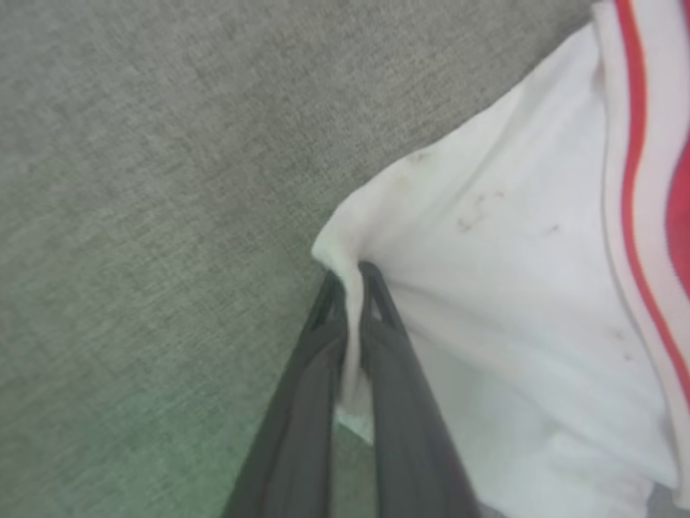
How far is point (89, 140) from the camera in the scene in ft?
0.28

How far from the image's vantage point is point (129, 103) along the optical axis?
8.6 centimetres

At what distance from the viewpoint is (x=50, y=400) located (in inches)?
3.57

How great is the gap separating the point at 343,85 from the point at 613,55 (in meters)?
0.08

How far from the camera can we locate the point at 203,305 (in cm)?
9.0

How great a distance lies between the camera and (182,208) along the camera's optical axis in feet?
0.29

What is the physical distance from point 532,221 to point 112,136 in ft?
0.36

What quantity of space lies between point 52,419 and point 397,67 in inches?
4.93

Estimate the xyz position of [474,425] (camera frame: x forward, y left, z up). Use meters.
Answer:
(0.098, -0.037, -0.047)

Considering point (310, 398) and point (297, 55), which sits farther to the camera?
point (297, 55)

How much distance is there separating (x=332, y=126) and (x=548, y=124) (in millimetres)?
60

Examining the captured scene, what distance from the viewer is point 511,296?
9.3 centimetres

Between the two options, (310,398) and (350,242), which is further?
(350,242)

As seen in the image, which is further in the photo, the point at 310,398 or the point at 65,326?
the point at 65,326

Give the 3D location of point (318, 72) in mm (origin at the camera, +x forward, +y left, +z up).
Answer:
(88, 7, 47)

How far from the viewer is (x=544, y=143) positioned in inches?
3.63

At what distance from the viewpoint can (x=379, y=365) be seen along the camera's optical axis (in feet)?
0.23
